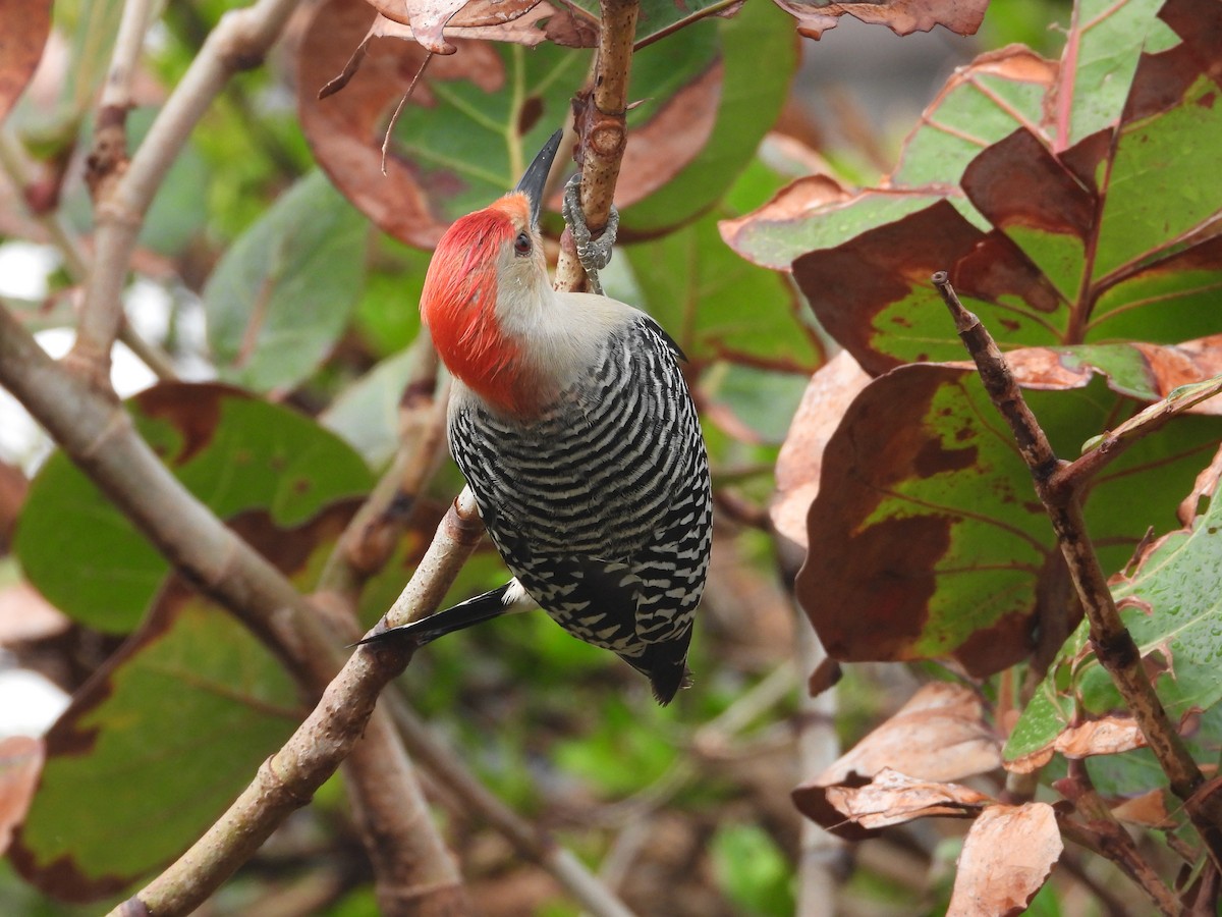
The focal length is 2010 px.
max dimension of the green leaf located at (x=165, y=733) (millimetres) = 175
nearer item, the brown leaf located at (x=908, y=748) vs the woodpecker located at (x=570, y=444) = brown leaf
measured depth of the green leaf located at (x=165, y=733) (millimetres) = 727
